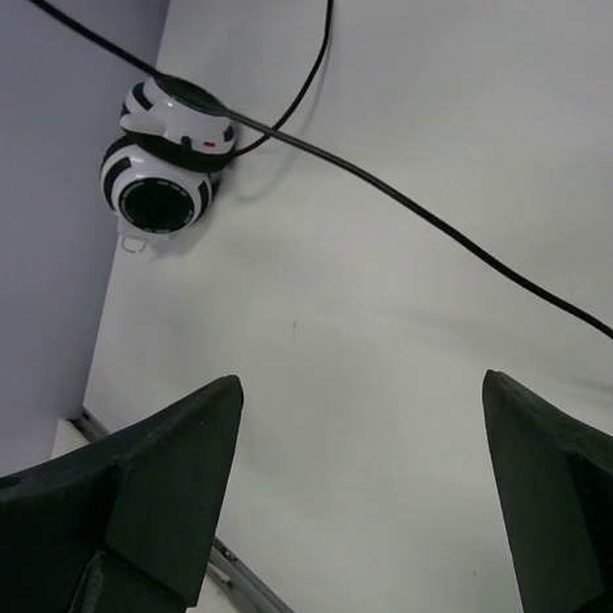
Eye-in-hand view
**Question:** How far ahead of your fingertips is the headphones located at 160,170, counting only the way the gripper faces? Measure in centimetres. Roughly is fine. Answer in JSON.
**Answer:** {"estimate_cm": 31}

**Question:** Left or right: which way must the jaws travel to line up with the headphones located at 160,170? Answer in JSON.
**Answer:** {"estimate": "left"}

